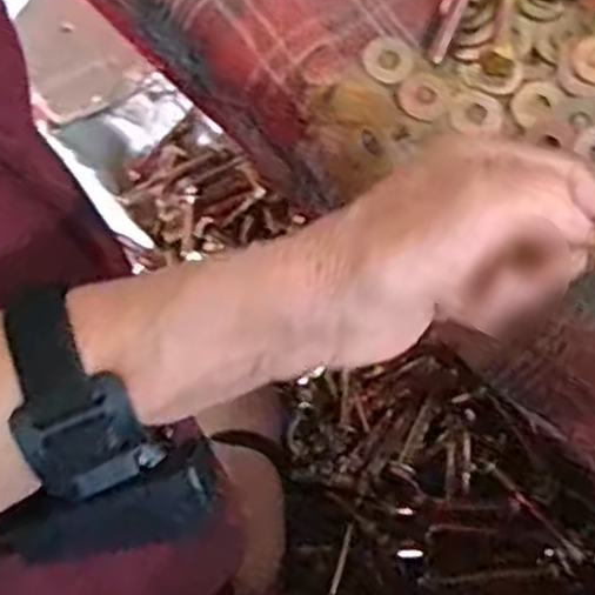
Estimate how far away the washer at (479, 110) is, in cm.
41.8
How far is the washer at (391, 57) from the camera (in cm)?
42.8
